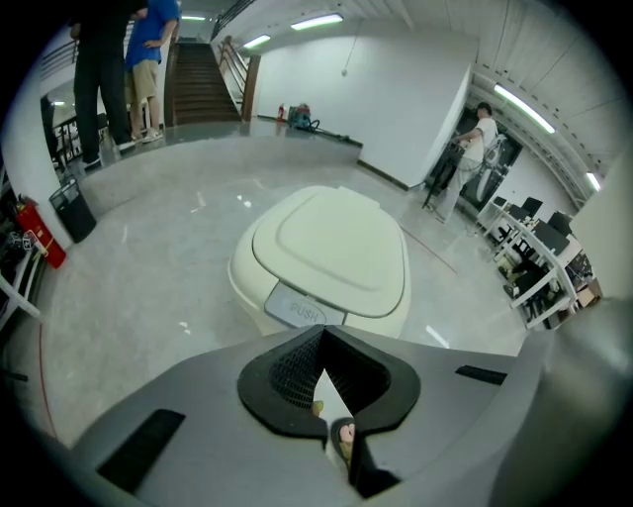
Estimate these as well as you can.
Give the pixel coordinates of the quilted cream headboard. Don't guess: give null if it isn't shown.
null

Estimate the camera's range to the point at (338, 113). Answer in m.
2.18 metres.

Looking at this photo, what's the depth of the lid? Answer in m. Don't guess: give null if it isn't shown.
0.14 metres.

